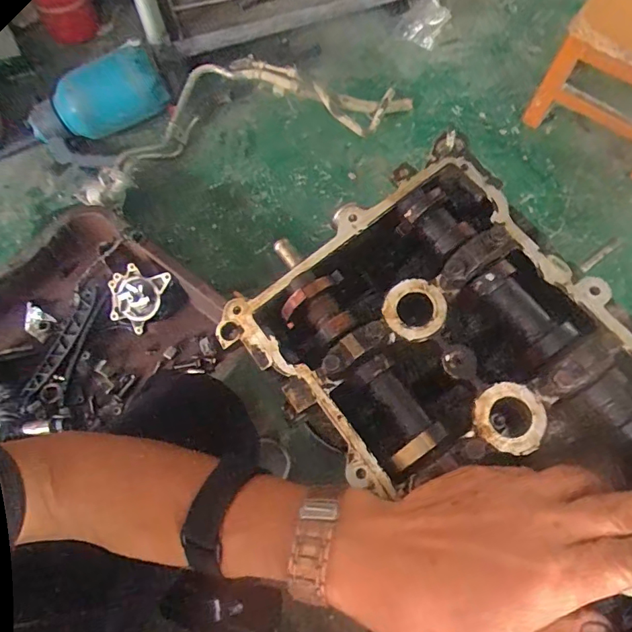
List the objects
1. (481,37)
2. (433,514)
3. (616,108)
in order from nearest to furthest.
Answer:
(433,514)
(616,108)
(481,37)

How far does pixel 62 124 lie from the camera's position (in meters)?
0.90

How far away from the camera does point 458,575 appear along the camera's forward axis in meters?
0.20

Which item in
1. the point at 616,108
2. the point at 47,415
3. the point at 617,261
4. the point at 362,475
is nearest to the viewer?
the point at 362,475

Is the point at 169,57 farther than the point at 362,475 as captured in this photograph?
Yes

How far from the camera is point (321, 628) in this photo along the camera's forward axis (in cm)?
68.2

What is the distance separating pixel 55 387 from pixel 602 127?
3.923 ft

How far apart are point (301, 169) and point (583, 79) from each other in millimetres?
639

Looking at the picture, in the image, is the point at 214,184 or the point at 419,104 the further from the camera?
the point at 419,104

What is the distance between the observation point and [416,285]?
1.009 feet

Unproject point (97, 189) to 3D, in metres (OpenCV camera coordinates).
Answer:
(-0.398, -0.229, 0.840)

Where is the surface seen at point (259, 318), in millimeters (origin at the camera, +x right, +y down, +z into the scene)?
(-39, 2, 324)

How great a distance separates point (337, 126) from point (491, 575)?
956 mm

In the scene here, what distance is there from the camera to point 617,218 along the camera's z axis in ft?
3.02

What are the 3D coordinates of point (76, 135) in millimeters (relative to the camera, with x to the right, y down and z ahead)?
(-469, -353, 905)

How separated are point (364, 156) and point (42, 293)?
69.5cm

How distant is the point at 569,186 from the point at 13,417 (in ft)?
3.73

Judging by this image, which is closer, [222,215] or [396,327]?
[396,327]

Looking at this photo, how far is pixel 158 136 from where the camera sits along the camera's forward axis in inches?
35.88

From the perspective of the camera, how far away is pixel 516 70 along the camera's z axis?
3.408 ft

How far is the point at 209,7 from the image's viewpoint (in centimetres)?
89.8

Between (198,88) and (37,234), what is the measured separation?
0.42 meters

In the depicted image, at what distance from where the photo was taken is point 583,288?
289 millimetres
